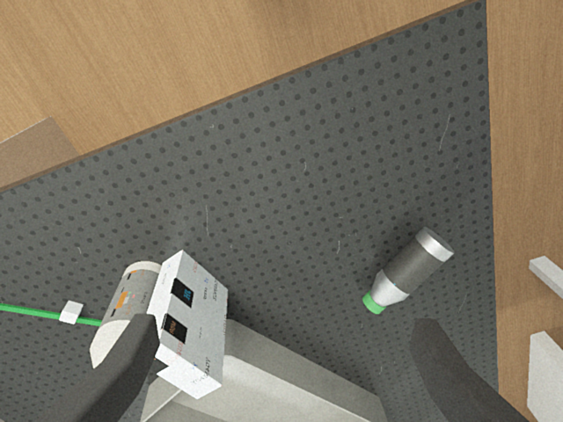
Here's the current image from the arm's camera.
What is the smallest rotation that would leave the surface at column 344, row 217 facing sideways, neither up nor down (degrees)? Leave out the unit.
90

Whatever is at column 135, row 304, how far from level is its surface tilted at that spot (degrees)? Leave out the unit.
90

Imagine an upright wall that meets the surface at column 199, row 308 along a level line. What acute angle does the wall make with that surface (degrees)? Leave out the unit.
0

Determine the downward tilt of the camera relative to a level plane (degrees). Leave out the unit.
59

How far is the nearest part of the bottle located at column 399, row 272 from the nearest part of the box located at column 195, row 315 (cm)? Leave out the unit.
18

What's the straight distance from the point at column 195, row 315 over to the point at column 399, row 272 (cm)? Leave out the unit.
25

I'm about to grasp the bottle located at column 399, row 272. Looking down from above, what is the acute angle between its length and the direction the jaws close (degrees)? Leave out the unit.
57

